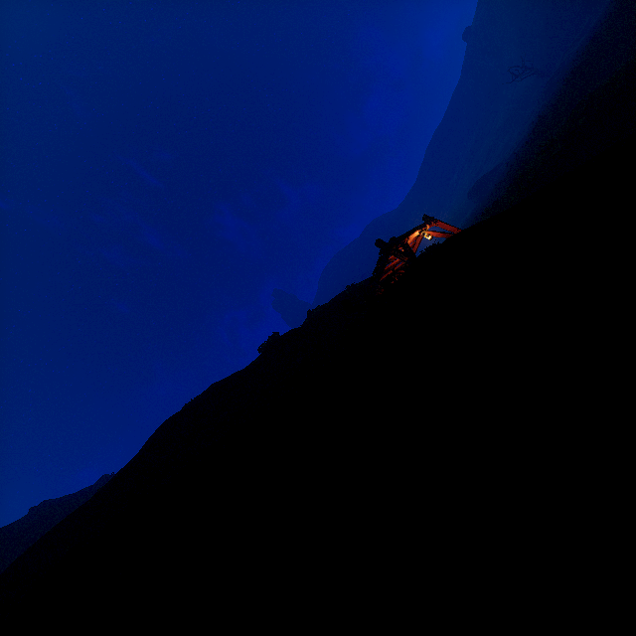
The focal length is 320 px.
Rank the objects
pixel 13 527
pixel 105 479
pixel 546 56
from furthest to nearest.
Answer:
pixel 546 56, pixel 105 479, pixel 13 527

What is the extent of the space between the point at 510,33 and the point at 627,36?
190 feet

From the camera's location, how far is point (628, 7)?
67.2 ft

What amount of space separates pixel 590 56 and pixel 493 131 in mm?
55673

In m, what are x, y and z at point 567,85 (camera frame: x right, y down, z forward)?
(20.25, -18.80, 25.77)

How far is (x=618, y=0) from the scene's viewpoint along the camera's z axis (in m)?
24.7

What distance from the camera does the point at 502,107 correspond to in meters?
68.3

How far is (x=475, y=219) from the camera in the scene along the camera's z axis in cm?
3609

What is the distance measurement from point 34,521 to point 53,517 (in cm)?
132

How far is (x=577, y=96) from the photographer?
21.0m

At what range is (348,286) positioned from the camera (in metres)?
19.5

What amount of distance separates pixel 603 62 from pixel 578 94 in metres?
2.11

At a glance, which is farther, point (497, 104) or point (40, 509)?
point (497, 104)

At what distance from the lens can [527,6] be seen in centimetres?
5378

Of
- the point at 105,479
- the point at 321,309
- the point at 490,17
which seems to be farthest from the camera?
the point at 490,17

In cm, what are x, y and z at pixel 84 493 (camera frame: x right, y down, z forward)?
(-2138, 1609, 2917)

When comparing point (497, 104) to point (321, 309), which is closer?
point (321, 309)

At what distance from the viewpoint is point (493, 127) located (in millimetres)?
70812

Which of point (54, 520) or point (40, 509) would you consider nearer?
point (54, 520)

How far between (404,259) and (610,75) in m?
21.3

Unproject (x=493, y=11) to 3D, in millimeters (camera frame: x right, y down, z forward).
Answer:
(36369, -63568, 65938)

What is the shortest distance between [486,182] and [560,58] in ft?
61.0

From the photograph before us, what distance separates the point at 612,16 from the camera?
73.6ft
